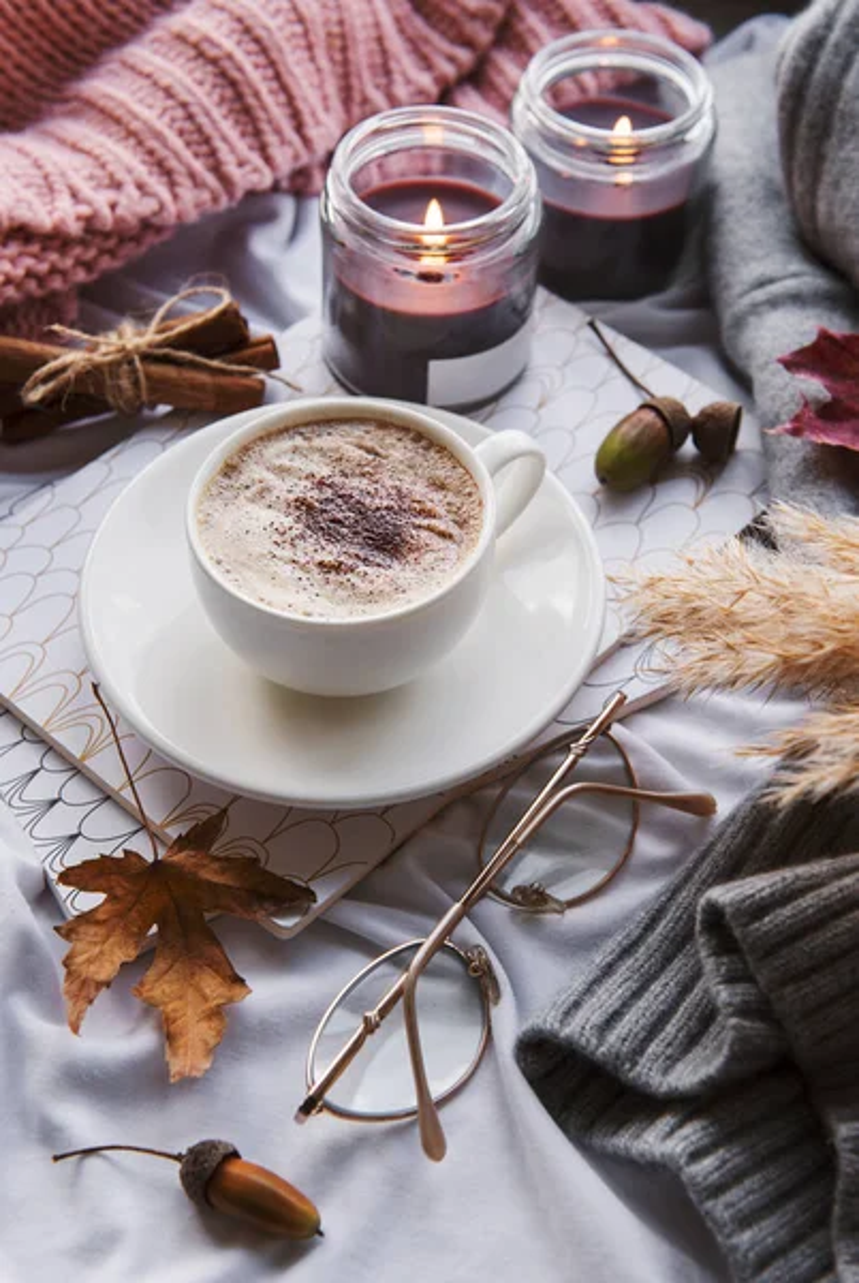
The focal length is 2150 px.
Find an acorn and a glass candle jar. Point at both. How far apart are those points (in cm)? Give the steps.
Acorn: at (231, 1187), depth ≈ 54.6 cm
Glass candle jar: at (430, 257), depth ≈ 68.6 cm
Difference in the image plane ≈ 26.6 cm
Depth difference = 68.6 − 54.6 = 14.0 cm
Distance = √(difference in the image plane² + depth difference²) = √(26.6² + 14.0²) = 30.1 cm
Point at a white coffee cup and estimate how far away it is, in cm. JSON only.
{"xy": [375, 634], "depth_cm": 58.3}
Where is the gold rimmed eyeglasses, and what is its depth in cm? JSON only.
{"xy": [454, 984], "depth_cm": 59.3}
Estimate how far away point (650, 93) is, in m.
0.788
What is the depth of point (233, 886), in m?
0.593
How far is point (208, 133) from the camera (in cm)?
75.8
